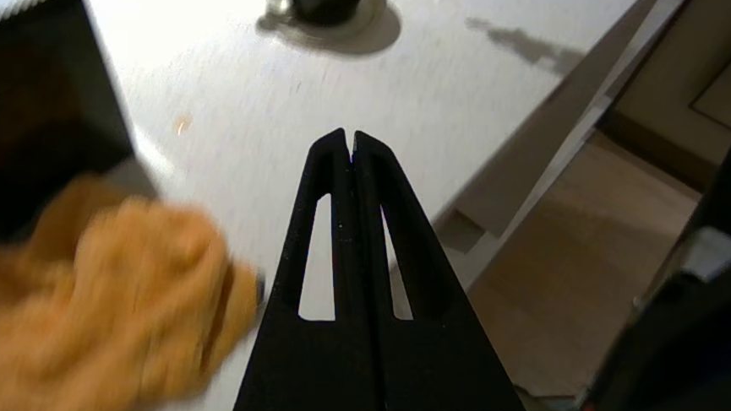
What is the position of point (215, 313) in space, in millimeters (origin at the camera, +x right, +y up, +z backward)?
(-92, -66, -333)

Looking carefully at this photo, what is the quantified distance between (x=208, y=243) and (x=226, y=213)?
2.37 inches

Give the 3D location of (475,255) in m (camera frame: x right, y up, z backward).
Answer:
(0.270, -0.124, -1.442)

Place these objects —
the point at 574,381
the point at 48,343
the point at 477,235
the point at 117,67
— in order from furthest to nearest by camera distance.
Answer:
the point at 477,235 > the point at 574,381 > the point at 117,67 > the point at 48,343

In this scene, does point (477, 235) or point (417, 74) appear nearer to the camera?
point (417, 74)

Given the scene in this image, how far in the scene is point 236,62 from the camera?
47.4 cm

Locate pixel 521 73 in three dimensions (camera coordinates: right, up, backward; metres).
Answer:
(0.136, 0.117, -0.502)

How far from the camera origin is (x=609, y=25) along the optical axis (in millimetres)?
550

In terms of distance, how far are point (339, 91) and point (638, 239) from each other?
1.281 meters

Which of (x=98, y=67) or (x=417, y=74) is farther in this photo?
(x=417, y=74)

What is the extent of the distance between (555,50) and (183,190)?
0.359m

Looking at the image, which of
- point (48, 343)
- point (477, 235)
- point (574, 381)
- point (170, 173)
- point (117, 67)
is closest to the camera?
point (48, 343)

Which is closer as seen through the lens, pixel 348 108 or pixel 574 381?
pixel 348 108

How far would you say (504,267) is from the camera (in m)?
1.435

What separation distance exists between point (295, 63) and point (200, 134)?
112mm

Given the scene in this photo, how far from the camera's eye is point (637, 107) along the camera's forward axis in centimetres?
152.0

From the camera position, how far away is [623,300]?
4.613 feet

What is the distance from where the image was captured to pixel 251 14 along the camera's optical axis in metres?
0.509

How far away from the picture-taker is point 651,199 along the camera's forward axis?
1582mm

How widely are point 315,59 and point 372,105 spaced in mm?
73

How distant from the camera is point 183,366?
30.6cm

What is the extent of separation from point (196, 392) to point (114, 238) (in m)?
0.107

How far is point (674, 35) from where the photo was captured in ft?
4.317
